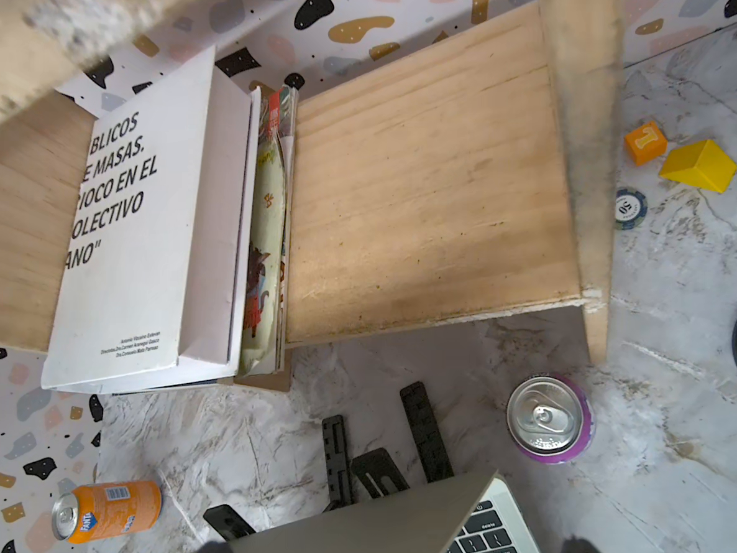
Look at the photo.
To grasp the purple can @ (550, 420), the gripper must open about 5.9 cm.
In camera coordinates, the purple can @ (550, 420) has a depth of 30.9 cm.
